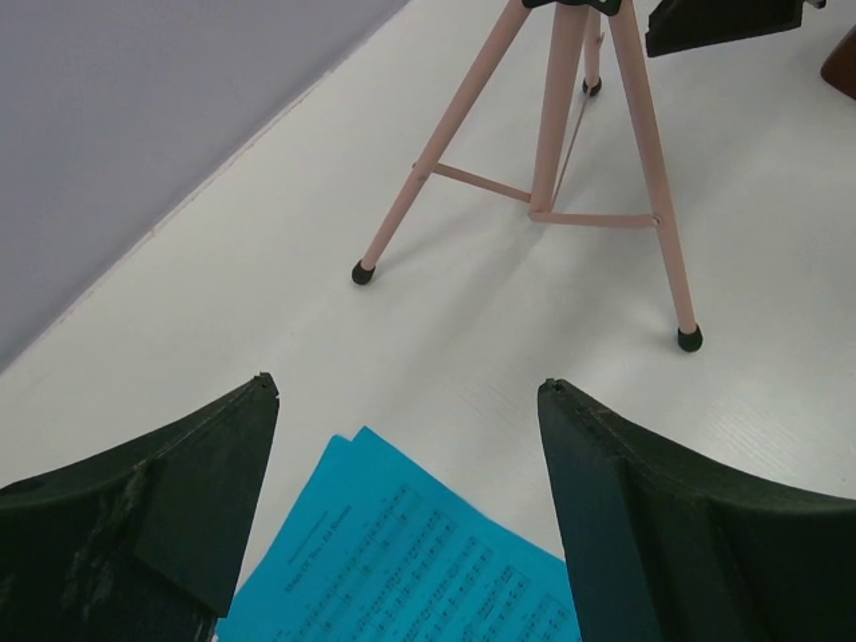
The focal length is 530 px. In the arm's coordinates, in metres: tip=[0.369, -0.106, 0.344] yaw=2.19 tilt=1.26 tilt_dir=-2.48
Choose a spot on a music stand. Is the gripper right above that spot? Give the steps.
Music stand: at (575, 23)
Going straight down, the gripper lands at: (471, 491)
Gap right in the picture ≈ 0.080 m
Gap up in the picture ≈ 0.231 m
Picture right, in the arm's axes = (cos(yaw), sin(yaw)) = (cos(2.19), sin(2.19)) = (-0.580, 0.814)
Picture up, in the arm's axes = (-sin(yaw), cos(yaw)) = (-0.814, -0.580)
Move = gap right × picture right + gap up × picture up = 0.080 × (-0.580, 0.814) + 0.231 × (-0.814, -0.580) = (-0.234, -0.069) m
New position = tip + move = (0.369, -0.106) + (-0.234, -0.069) = (0.135, -0.175) m
Length of the move = √((-0.234)² + (-0.069)²) = 0.244 m
Lined up (within 0.02 m)? 0.244 ≥ 0.02, so no
